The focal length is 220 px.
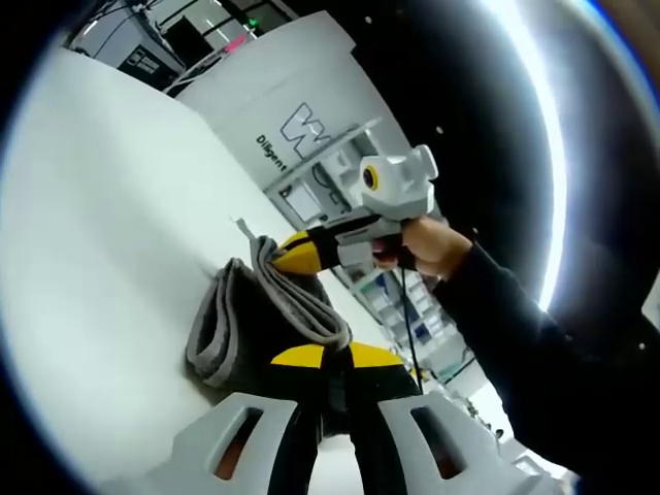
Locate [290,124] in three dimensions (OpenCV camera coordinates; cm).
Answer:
(-52.2, -146.5, 230.1)

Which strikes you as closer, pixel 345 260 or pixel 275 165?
pixel 345 260

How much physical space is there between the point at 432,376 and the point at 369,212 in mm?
1705

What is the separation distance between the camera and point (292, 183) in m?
2.358

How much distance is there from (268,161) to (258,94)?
868 mm

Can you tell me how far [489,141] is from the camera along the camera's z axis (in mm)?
1719

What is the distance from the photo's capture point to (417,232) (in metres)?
0.238

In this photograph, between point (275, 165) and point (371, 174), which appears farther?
point (275, 165)

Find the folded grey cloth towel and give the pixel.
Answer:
(270, 315)

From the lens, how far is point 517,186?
174.6cm

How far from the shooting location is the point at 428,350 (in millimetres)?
4313

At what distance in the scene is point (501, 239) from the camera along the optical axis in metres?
2.522

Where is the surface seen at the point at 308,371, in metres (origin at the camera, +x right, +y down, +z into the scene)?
(-0.010, 0.050, 0.076)

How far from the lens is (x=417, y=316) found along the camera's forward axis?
11.759 feet

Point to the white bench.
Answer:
(103, 206)

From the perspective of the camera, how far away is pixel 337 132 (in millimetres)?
2510

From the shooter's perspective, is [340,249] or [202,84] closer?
[340,249]

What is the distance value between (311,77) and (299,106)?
0.432m

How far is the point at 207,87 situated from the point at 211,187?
2.493m
